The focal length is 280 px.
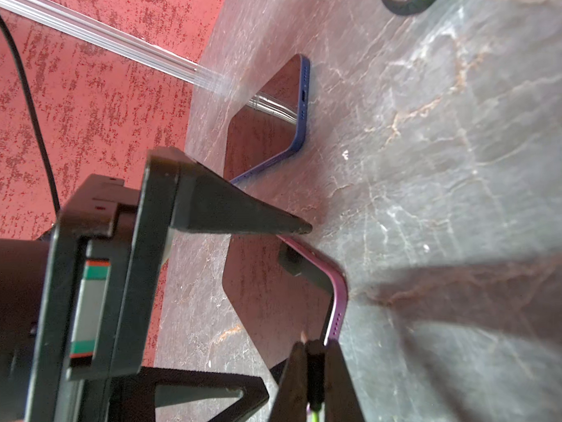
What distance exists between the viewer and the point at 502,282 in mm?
76

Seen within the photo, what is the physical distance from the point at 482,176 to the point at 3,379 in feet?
0.51

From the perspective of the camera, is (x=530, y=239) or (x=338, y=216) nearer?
(x=530, y=239)

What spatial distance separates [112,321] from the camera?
92mm

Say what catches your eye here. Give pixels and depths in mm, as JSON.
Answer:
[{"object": "grey marbled tabletop", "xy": [517, 175], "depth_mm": 75}]

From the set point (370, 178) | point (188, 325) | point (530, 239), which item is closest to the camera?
point (530, 239)

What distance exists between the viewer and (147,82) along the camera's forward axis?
695 mm

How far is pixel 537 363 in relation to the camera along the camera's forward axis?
6.7cm

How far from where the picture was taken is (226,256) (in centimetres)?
28.8

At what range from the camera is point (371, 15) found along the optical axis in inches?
5.69

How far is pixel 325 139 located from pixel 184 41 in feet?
2.12

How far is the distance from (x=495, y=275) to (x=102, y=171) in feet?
2.29

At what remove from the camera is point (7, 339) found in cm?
9.0

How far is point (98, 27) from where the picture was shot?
63.6cm

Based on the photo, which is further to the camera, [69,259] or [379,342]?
[379,342]

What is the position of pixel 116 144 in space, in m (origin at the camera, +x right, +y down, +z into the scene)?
(-0.353, -0.135, 0.638)

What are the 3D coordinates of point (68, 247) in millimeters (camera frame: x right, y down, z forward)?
(-59, 9, 84)

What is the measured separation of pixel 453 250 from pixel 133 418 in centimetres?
16.0
